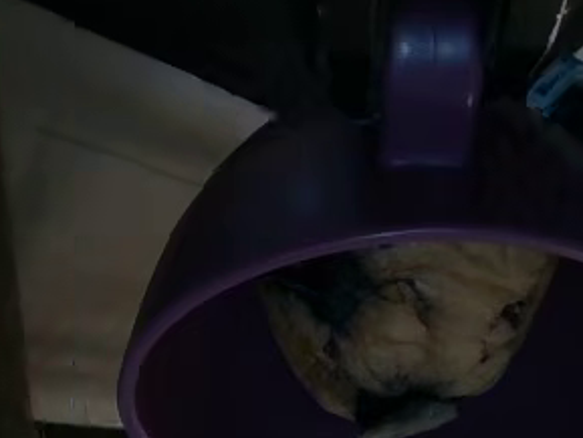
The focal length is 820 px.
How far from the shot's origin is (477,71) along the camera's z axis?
0.070 m

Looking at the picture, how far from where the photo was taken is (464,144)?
7.7 centimetres

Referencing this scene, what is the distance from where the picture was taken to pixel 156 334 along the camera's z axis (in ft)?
0.319

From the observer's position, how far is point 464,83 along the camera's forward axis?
7.0 cm

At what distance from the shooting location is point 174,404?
0.395ft

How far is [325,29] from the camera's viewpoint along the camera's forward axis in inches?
2.53
